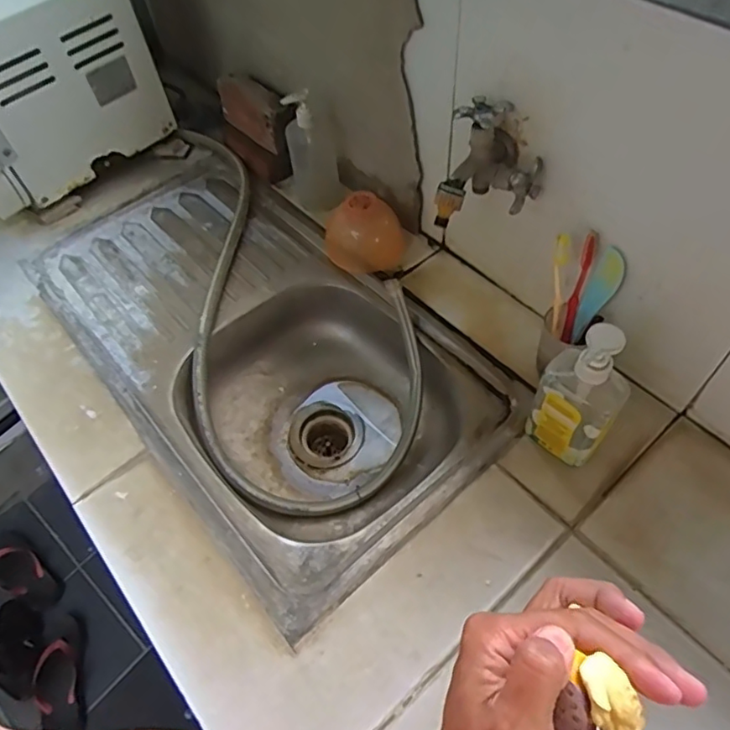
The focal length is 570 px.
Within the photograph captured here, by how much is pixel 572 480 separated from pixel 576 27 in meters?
0.454

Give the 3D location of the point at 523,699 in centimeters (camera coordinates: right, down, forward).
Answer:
(6.3, 13.2, 22.5)

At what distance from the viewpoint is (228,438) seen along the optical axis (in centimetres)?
82.0

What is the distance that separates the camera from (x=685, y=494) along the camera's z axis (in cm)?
62.8

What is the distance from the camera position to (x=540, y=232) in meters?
0.675

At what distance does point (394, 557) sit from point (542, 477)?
0.625 ft

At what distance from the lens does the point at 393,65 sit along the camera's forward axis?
0.707m

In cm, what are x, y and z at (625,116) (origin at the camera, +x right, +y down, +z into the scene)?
(24.0, -22.9, 52.3)

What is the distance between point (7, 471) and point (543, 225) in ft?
5.108

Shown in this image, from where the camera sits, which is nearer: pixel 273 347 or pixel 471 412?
pixel 471 412

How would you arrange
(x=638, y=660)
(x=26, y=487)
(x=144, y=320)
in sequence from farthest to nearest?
(x=26, y=487), (x=144, y=320), (x=638, y=660)

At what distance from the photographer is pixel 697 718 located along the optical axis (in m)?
0.511

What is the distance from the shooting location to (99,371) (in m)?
0.763

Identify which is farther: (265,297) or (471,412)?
(265,297)

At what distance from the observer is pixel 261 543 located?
2.042 ft

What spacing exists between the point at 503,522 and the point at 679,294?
0.306m

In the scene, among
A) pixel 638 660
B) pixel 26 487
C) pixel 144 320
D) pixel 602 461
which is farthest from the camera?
pixel 26 487

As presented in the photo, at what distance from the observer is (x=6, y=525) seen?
1.582 metres

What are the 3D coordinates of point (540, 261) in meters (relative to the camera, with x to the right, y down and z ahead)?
(0.213, -0.126, 0.690)

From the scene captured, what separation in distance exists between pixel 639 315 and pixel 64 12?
85.3 centimetres

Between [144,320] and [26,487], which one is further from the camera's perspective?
[26,487]

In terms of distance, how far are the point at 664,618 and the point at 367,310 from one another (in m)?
0.537

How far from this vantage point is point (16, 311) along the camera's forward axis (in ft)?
2.761
